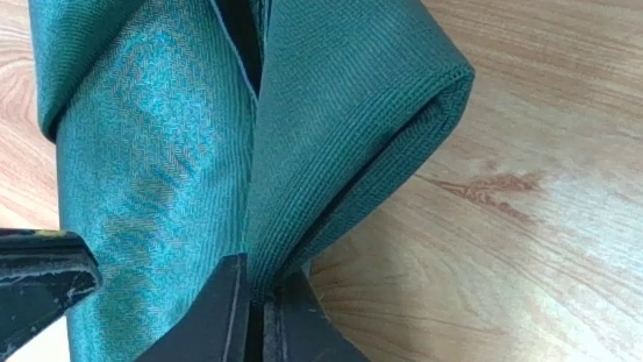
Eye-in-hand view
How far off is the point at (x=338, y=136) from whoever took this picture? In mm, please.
123 millimeters
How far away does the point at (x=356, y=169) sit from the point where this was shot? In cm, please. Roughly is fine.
13 centimeters
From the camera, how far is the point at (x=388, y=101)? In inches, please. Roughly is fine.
5 inches
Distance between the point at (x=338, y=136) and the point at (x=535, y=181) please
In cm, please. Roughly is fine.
7 centimeters
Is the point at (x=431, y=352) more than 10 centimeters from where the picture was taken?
yep
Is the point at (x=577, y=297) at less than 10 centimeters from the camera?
nope
